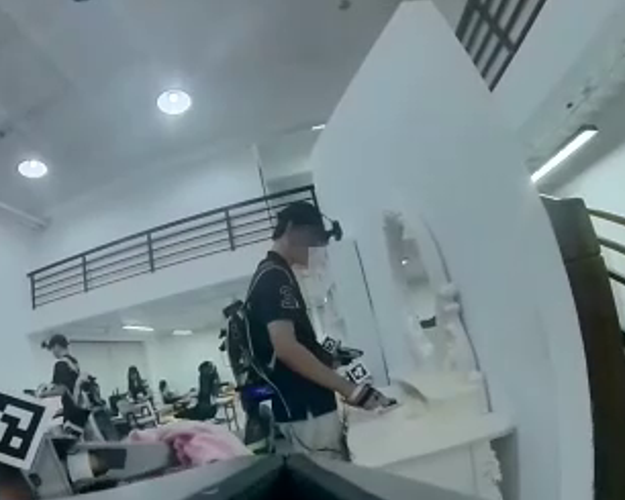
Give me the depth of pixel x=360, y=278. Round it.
258 centimeters
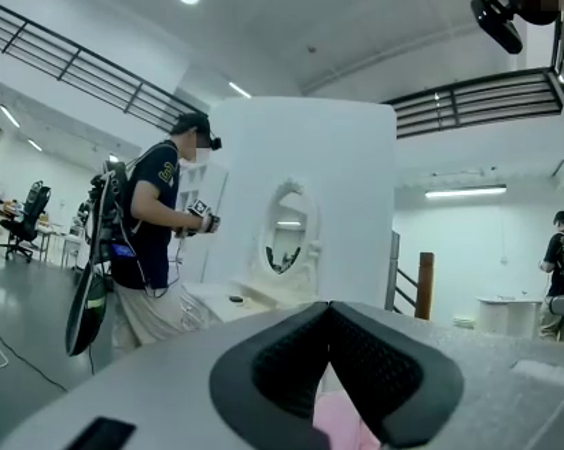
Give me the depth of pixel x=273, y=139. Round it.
186 centimeters
